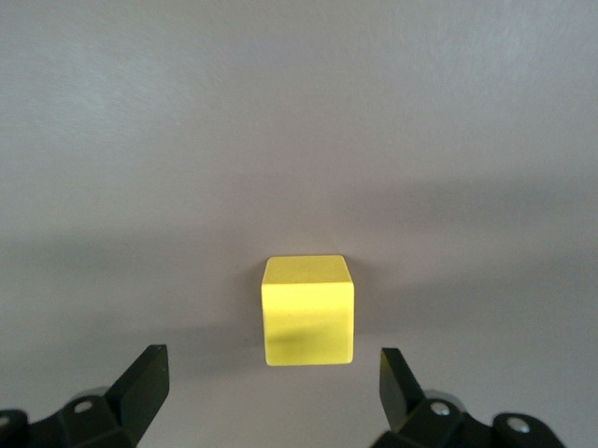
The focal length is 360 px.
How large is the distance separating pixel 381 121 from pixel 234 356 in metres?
0.184

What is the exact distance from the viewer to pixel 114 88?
0.210 m

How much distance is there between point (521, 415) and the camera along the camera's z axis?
98mm

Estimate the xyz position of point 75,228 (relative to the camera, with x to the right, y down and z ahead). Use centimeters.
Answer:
(-14.5, 0.2, 23.0)

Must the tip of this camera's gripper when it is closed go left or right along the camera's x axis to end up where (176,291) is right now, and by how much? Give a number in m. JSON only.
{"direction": "left", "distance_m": 0.073}

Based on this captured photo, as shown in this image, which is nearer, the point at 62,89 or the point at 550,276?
the point at 62,89

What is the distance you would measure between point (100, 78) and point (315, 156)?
0.133 metres

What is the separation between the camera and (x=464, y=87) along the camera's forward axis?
0.211m

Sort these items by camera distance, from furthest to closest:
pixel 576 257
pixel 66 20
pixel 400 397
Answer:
1. pixel 576 257
2. pixel 66 20
3. pixel 400 397

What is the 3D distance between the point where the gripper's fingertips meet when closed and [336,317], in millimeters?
44

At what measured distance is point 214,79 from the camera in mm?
209

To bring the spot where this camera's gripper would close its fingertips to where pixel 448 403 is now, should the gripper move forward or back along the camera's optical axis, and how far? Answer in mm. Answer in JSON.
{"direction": "back", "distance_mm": 58}

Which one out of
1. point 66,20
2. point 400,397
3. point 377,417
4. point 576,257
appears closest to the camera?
point 400,397

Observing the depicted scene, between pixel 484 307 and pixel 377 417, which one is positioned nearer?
pixel 484 307

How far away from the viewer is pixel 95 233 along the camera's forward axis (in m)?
0.231

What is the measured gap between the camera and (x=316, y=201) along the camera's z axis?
0.227m

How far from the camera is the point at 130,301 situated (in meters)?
0.243

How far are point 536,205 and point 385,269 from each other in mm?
104

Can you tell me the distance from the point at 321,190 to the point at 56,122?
0.541ft

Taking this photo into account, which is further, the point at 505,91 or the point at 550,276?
the point at 550,276

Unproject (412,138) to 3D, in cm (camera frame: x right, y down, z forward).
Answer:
(6.7, -5.3, 21.8)

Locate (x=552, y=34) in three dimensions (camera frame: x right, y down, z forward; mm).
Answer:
(143, -109, 204)

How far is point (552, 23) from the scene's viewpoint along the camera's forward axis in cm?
20.3

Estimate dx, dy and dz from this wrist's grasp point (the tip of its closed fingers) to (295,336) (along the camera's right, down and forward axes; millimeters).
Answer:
(8, 1, 33)

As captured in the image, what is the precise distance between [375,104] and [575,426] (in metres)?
0.279

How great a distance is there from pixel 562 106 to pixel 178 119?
0.751 feet

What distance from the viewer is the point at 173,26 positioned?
0.664 ft
